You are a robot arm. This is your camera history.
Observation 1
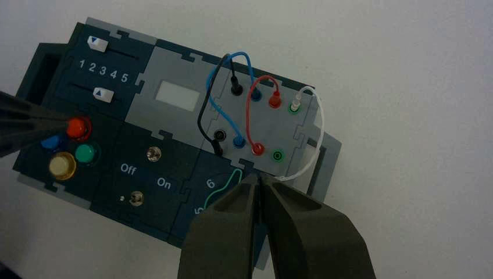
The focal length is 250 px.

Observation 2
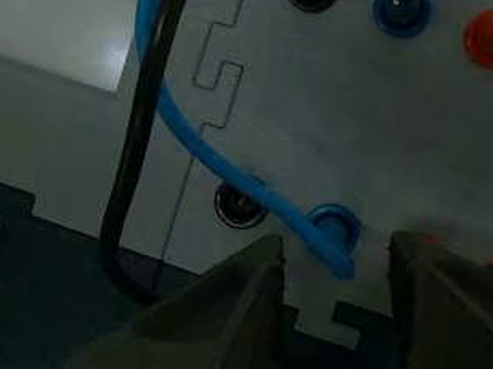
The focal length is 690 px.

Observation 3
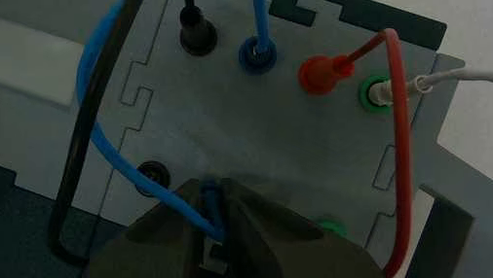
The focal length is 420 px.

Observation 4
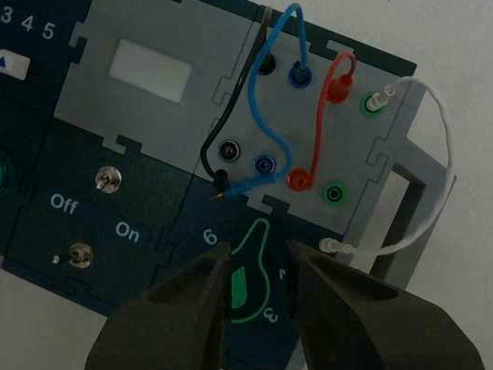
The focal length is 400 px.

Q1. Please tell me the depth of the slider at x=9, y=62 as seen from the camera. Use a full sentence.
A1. Relative to the camera, the slider at x=9, y=62 sits at a depth of 23.1 cm.

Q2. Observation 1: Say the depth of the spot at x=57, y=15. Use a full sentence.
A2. The z-distance from the camera to the spot at x=57, y=15 is 41.1 cm.

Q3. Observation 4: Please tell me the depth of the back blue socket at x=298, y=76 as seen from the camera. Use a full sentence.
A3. The z-distance from the camera to the back blue socket at x=298, y=76 is 23.0 cm.

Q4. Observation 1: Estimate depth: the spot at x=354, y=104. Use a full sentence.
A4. The distance from the camera to the spot at x=354, y=104 comes out to 35.7 cm.

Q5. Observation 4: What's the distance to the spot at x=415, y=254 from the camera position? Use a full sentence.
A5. The estimated depth of the spot at x=415, y=254 from the camera is 23.6 cm.

